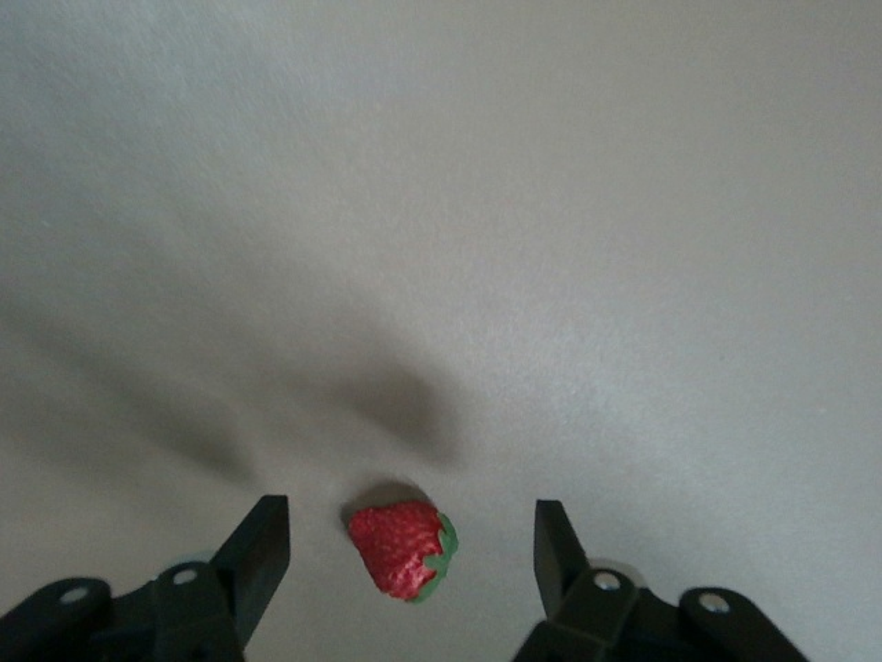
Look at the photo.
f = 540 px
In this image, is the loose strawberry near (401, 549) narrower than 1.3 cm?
No.
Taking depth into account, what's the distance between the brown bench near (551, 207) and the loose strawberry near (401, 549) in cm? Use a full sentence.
A straight line from the brown bench near (551, 207) to the loose strawberry near (401, 549) would be 12.3 cm long.
